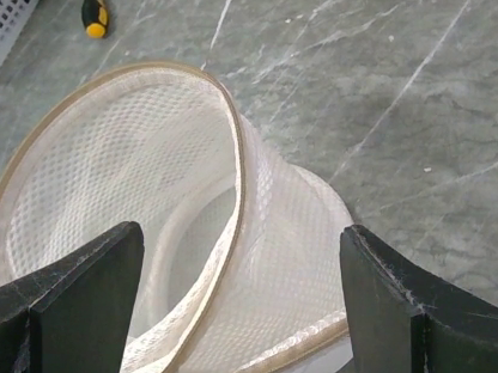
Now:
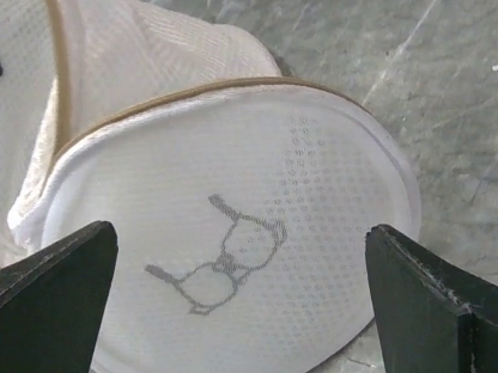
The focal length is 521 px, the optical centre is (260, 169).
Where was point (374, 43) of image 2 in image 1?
[336, 140]
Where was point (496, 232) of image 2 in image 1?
hidden
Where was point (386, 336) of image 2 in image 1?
on the gripper
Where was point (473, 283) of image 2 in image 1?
on the gripper
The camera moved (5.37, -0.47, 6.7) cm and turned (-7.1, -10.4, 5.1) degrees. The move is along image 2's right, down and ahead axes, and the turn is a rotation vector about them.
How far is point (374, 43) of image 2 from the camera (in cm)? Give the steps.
In image 1: (336, 140)
Lens distortion: small
With the camera's turn undone = (336, 140) rotated by (7.1, 10.4, -5.1) degrees = (432, 60)
Parallax in x = 432 - 374 = 58 px
Pixels from centre = 432 - 260 = 172 px
Depth = (focal length × move right - pixels from centre × move ahead) / parallax = (521 × 5.37 - 172 × 6.7) / 58 = (2797.77 - 1152.4) / 58 = 1645.37 / 58 = 28.4 cm
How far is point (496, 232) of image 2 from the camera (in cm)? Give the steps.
In image 1: hidden, so can't triangulate
Depth by eye ≈ 22.1 cm
